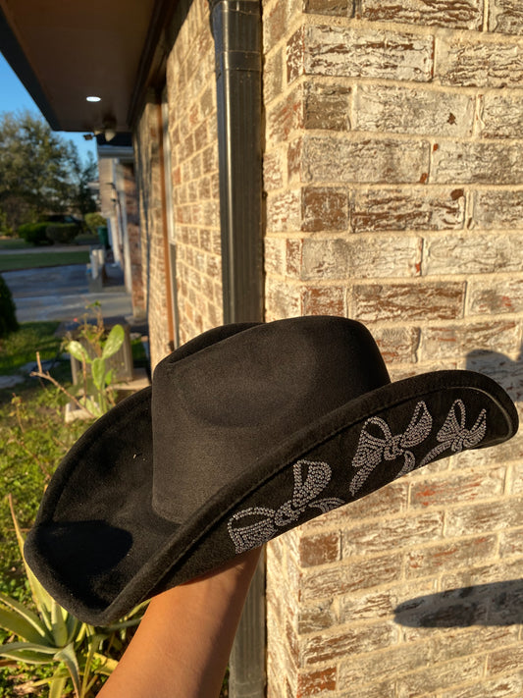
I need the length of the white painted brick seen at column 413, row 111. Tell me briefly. I'd say 185 mm.
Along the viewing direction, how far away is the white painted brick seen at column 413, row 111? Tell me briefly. Depth: 1109 mm.
